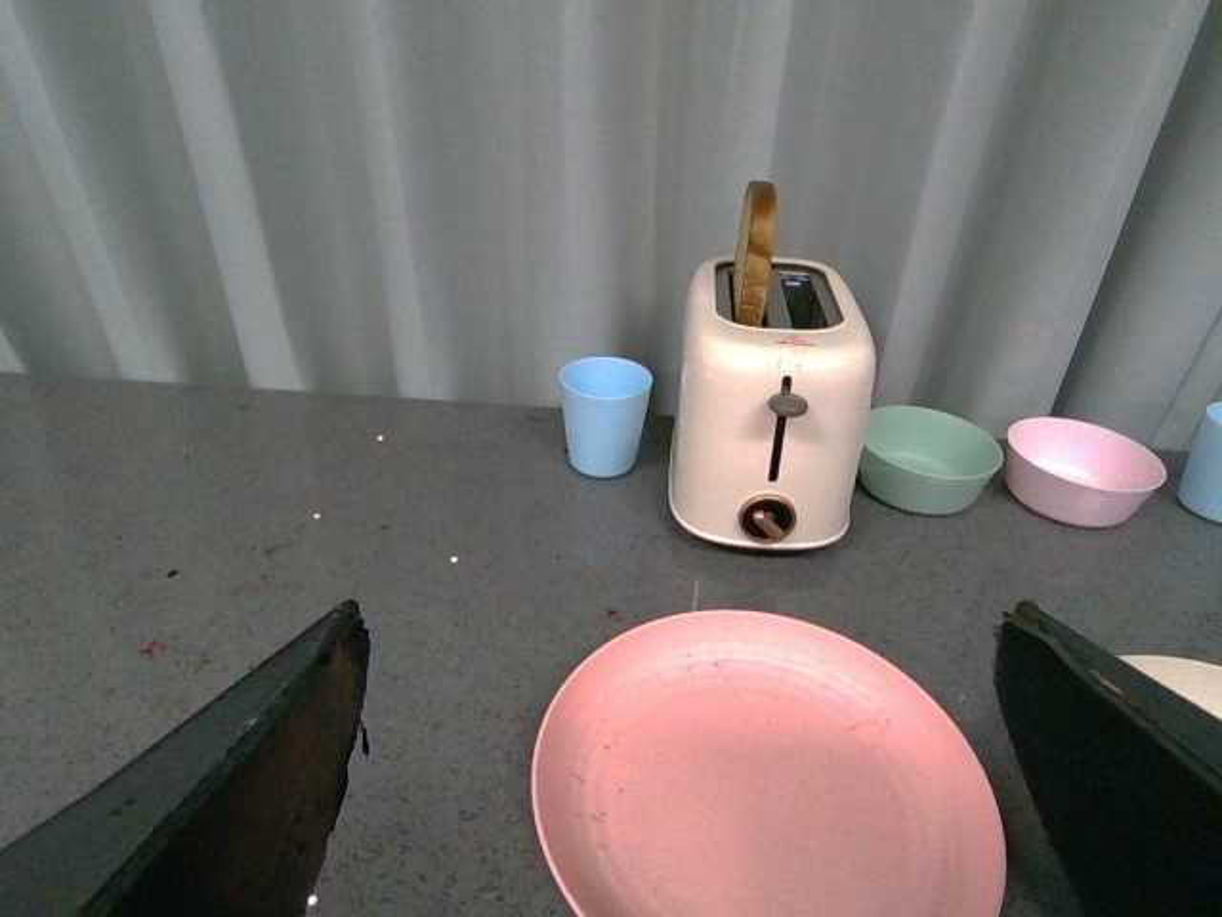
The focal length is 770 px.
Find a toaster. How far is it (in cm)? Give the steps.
Position in the image: (774, 396)
Edges: (680, 394), (866, 413)
Apparent span = √((866 - 680)² + (413 - 394)²) = 187 px
True span ≈ 12.5 cm
Distance = focal length · true span / apparent span = 770 · 12.5 / 187 = 51.5 cm
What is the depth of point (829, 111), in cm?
61.9
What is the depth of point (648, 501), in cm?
62.3
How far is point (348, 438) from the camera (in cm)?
69.8
